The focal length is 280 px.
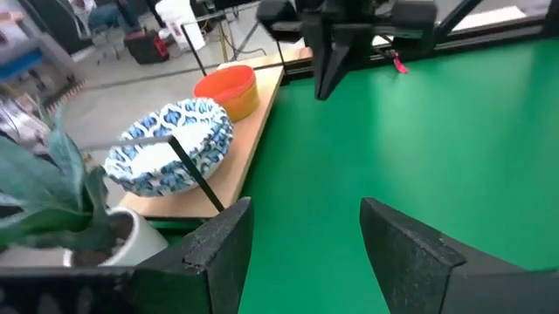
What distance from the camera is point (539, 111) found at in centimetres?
40.6

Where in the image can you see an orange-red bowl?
(229, 87)

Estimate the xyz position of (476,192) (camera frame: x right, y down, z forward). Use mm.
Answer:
(237, 40, 342)

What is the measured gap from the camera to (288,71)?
679mm

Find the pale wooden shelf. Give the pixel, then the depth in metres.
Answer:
[249,144], 0.459 metres

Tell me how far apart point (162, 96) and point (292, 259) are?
302.8 cm

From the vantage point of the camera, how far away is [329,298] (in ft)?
0.99

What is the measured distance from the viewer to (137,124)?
1.457 feet

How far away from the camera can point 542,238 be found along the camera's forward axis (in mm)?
288

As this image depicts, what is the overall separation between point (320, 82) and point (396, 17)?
0.09 m

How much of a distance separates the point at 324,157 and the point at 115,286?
0.43m

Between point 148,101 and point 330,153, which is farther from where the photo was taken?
point 148,101

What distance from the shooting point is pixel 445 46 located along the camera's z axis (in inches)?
22.38

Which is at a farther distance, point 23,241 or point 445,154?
point 445,154

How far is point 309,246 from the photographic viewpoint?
35.1cm

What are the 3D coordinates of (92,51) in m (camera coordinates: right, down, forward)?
(-3.357, -1.926, 4.952)

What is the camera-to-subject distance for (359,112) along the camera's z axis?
515mm

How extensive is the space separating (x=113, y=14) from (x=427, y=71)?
5.02 m

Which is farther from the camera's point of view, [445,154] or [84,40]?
[84,40]
